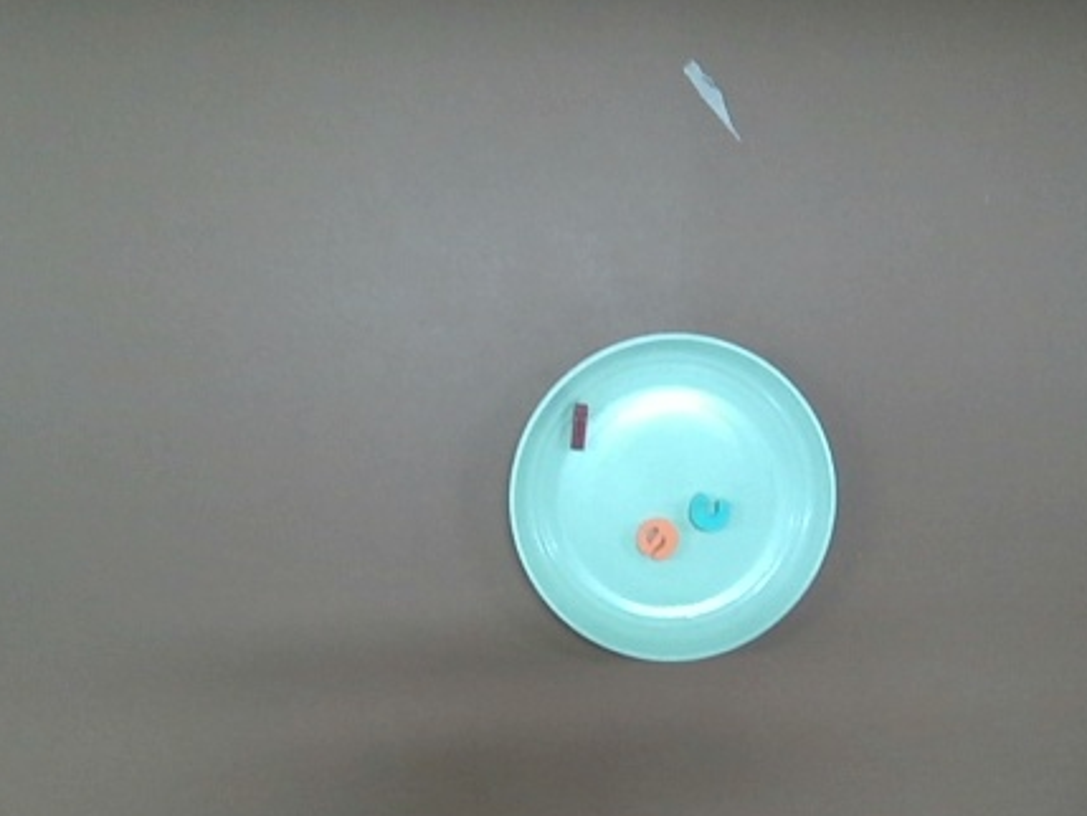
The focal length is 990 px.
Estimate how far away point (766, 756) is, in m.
0.638
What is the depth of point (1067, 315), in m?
0.619
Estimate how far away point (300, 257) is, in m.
0.588
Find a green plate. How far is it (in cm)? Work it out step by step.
Position in the image: (692, 416)
Edge pixels: (672, 335), (672, 660)
Span in pixels = 660 - 335 = 325 px
Physical span: about 19.8 cm
Depth = focal length * physical span / span in pixels = 990 * 19.8 / 325 = 60.3 cm
